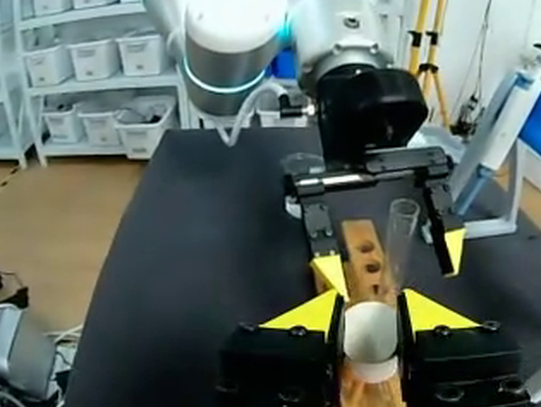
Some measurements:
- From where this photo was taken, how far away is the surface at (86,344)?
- 37.8cm
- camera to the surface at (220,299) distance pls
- 44.3cm
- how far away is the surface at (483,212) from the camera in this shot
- 54.5cm
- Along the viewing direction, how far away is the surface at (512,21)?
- 202.3cm
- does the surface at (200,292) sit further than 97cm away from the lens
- no
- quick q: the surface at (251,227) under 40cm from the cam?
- no
